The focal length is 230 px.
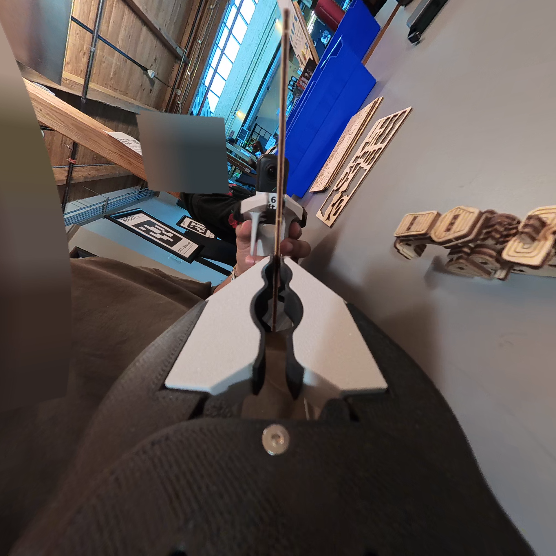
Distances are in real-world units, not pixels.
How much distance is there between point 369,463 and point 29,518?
8.16 inches

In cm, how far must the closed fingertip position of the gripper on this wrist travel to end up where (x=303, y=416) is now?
14.0

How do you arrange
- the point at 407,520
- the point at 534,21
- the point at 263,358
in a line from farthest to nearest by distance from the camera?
1. the point at 534,21
2. the point at 263,358
3. the point at 407,520

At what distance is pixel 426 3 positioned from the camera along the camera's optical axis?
0.342 meters

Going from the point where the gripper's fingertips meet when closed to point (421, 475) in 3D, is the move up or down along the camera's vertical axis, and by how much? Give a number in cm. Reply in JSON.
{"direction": "down", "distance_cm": 5.2}

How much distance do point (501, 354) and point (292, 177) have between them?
1.713 ft

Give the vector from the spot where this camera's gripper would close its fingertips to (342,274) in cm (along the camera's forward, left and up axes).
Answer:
(9.4, -6.9, -1.1)

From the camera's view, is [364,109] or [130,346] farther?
[364,109]

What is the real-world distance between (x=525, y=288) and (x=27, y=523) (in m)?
0.286

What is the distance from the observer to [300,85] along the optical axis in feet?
2.993

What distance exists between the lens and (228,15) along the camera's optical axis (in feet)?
15.398

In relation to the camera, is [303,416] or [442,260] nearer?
[442,260]

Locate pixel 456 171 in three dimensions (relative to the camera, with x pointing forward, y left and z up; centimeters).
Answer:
(17.1, -13.1, 7.8)

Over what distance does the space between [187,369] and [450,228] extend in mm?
122

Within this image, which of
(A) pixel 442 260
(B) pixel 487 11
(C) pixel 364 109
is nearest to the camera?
(A) pixel 442 260

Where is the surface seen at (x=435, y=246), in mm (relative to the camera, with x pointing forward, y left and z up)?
(157, -107, 21)

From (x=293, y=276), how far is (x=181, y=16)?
20.978 ft

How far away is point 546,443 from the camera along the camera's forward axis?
0.262ft

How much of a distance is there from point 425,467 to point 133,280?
37.8 centimetres

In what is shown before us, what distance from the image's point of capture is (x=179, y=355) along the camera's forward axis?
72 mm

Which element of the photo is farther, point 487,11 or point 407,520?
point 487,11

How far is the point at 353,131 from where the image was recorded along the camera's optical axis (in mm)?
416

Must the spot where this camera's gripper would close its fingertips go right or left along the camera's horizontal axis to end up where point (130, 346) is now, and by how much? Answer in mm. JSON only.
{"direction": "left", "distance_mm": 151}

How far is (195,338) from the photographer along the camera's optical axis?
0.257 ft

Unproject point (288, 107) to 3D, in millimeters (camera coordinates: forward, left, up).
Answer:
(2914, -132, 2133)

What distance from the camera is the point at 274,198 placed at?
0.203 meters

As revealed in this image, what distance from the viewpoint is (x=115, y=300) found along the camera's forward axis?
10.87 inches
